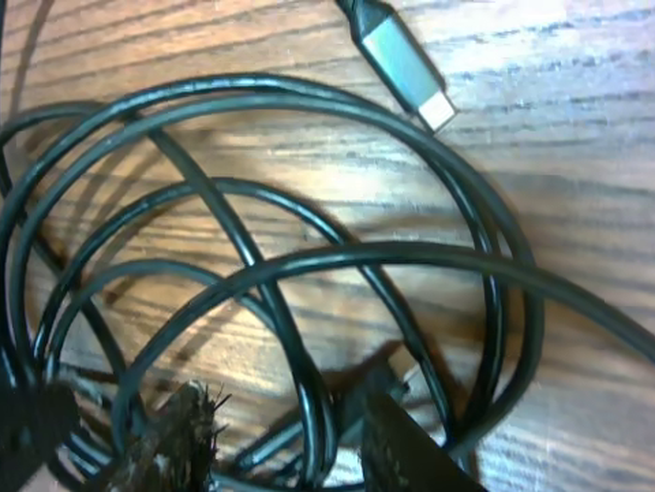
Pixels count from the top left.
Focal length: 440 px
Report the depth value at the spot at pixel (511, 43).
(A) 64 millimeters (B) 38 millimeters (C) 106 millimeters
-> (C) 106 millimeters
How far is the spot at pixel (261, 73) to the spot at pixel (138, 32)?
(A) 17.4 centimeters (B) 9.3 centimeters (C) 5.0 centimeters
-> (C) 5.0 centimeters
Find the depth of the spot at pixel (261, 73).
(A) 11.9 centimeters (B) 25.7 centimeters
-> (A) 11.9 centimeters
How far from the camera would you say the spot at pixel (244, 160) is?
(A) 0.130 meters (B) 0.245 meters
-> (A) 0.130 meters
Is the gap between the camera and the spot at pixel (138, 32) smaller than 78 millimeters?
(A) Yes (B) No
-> (B) No
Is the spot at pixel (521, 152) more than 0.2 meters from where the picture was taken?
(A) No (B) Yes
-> (A) No
